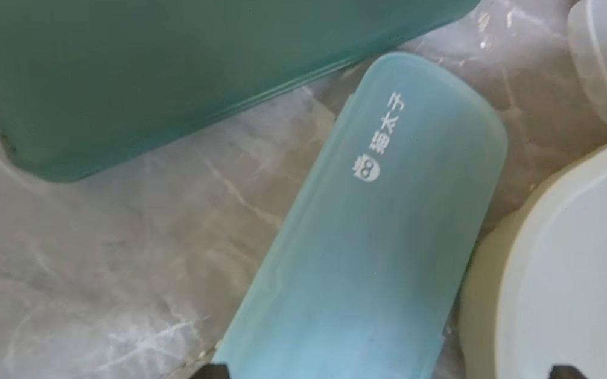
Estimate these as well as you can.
- Estimate the true distance between point (398, 331) and the light blue pencil case at (364, 277).
[1] 4.5 cm [2] 8.8 cm [3] 17.2 cm [4] 2.3 cm
- [4] 2.3 cm
- Estimate the true distance between point (44, 364) and point (63, 18).
[1] 10.9 cm [2] 7.5 cm
- [1] 10.9 cm
- Estimate the true distance between point (70, 297) and point (12, 346).
[1] 0.5 cm [2] 4.4 cm [3] 1.0 cm [4] 2.1 cm
- [4] 2.1 cm
